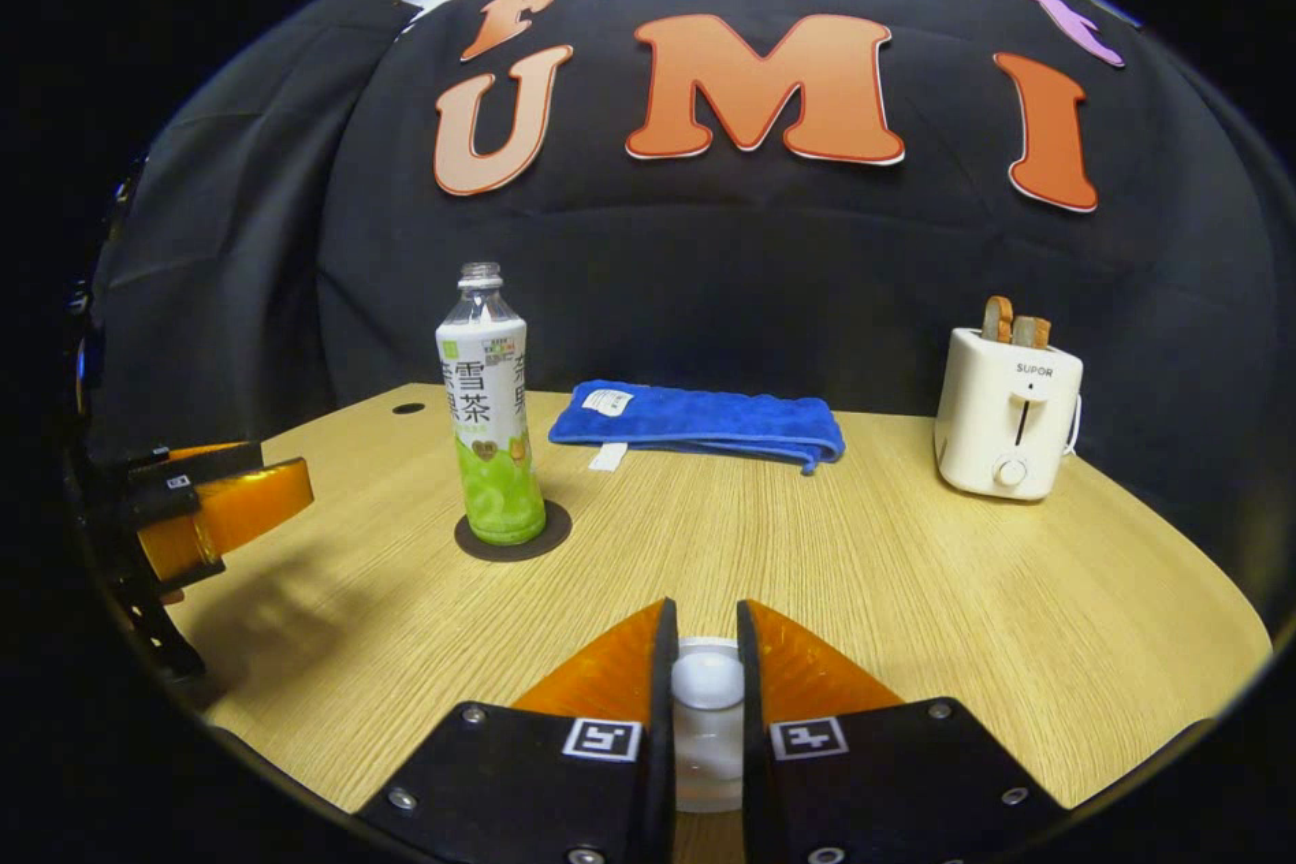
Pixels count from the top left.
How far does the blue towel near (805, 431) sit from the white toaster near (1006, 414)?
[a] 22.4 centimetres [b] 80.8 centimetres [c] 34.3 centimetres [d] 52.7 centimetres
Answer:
a
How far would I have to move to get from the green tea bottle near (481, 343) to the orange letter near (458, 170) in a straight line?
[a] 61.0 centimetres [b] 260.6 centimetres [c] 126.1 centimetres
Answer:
a
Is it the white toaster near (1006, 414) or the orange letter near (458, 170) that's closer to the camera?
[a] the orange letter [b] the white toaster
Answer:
b
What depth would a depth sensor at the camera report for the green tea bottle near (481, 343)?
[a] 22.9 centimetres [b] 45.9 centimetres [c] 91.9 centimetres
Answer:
a
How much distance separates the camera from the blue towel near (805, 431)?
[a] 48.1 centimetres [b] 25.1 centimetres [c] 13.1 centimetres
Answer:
a
